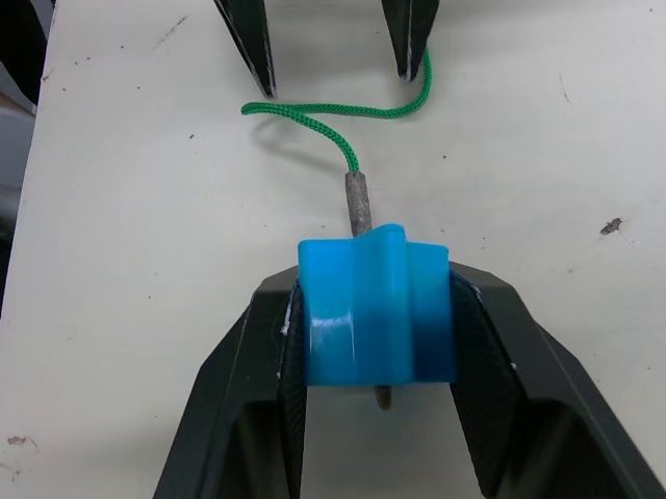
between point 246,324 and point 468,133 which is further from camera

point 468,133

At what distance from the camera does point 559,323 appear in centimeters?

about 9.8 cm

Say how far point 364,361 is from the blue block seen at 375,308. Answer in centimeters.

about 1.0 cm

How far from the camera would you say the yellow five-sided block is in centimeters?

not in frame

